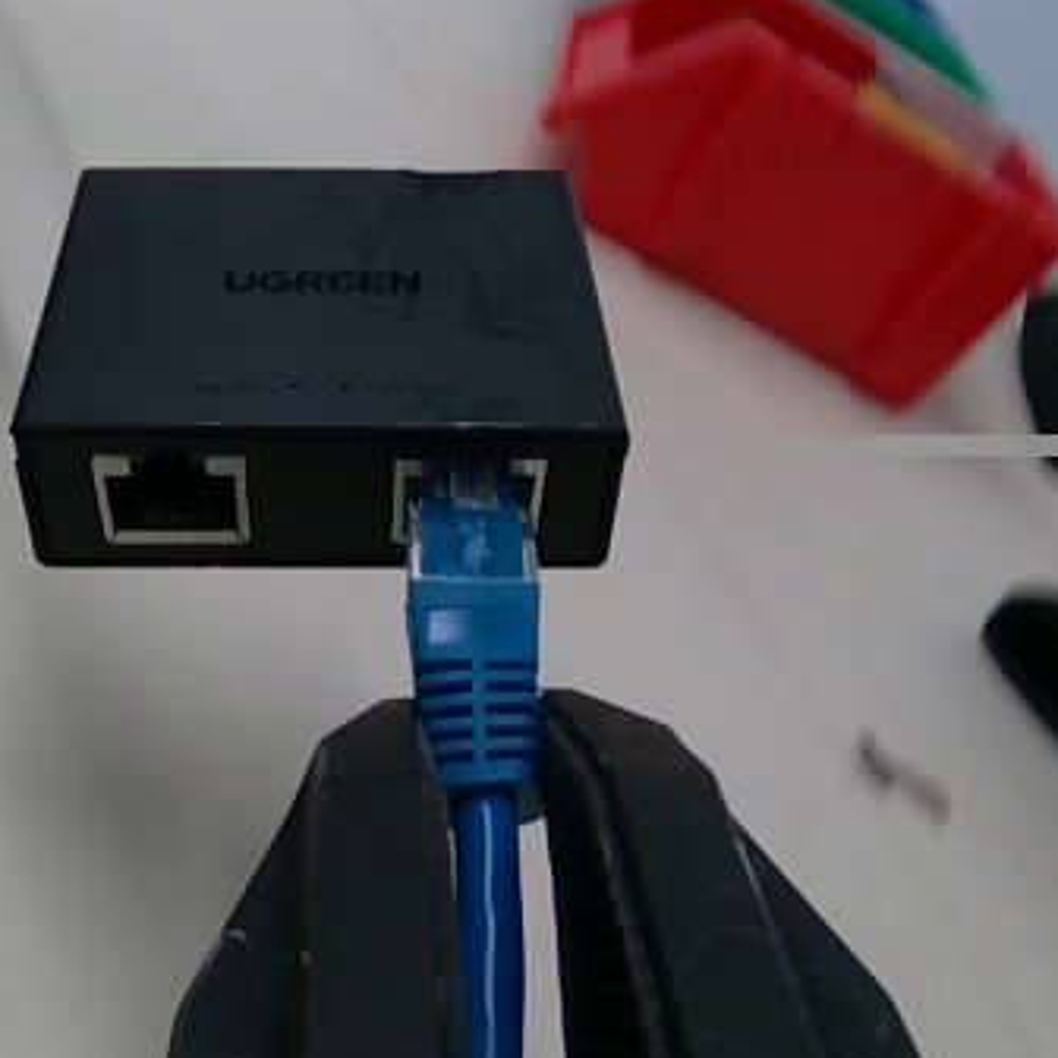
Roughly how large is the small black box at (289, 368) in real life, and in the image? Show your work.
Real size ≈ 5.6 cm
Endpoints: (29, 368), (612, 368)
Apparent size = 612 - 29 = 583 px
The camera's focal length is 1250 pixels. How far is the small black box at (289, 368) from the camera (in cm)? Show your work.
Distance from the camera = focal length · real size / apparent size = 1250 · 5.6 / 583 = 12.0 cm
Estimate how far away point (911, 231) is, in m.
0.34
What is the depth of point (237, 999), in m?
0.07
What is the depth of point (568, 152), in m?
0.37
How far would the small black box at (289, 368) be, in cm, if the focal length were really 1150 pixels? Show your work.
Distance from the camera = focal length · real size / apparent size = 1150 · 5.6 / 583 = 11.0 cm
